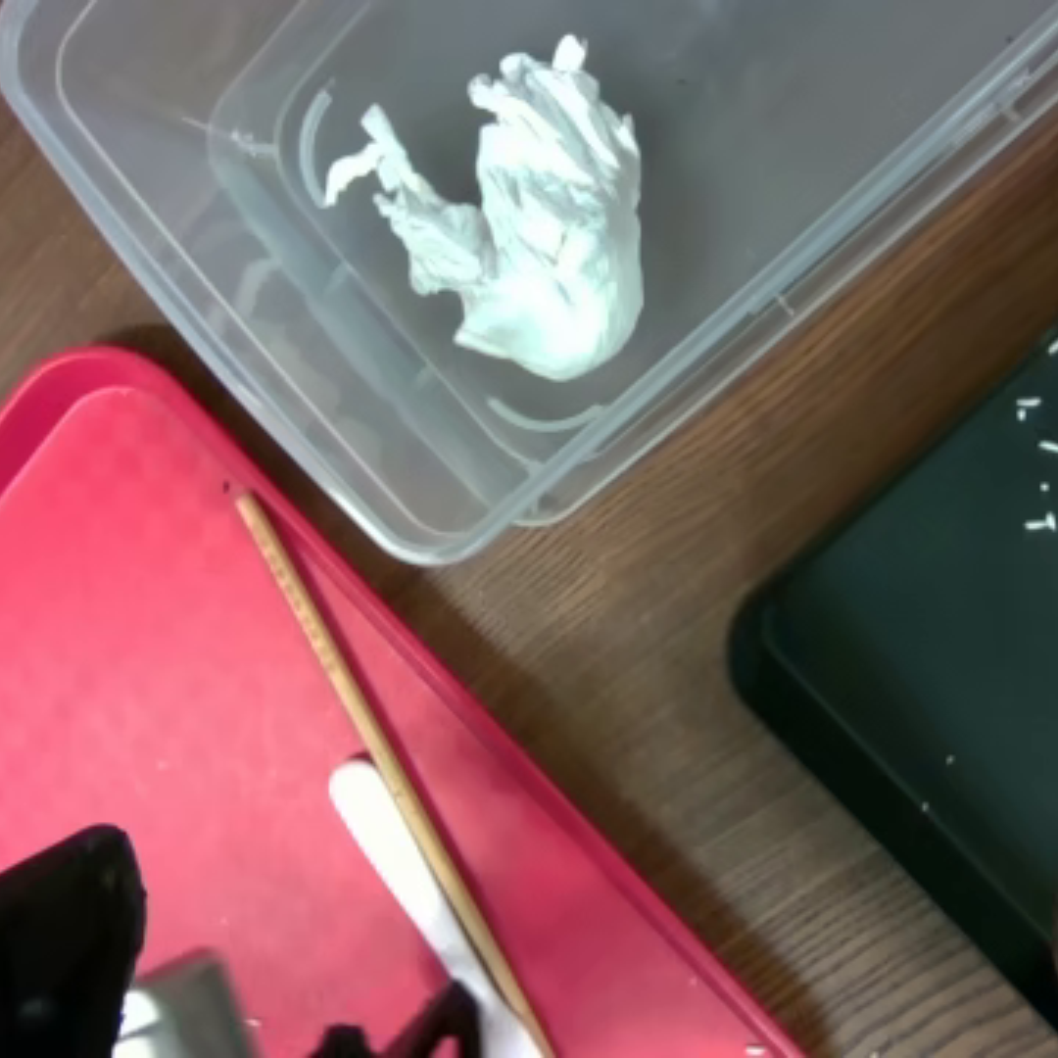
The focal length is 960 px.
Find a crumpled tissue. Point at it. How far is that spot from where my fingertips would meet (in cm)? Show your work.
Where the fingertips would meet: at (594, 875), depth: about 9.5 cm
Crumpled tissue: at (518, 218), depth: about 28.2 cm
Forward = object depth - fingertip depth = 28.2 - 9.5 = 18.7 cm
Right of the fingertips: about -2.3 cm
Down from the fingertips: about -12.6 cm
Distance = sqrt(forward^2 + right^2 + down^2) = sqrt(18.7^2 + (-2.3)^2 + (-12.6)^2) = 22.7 cm
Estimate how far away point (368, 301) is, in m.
0.33
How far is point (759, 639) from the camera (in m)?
0.32
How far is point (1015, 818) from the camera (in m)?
0.31
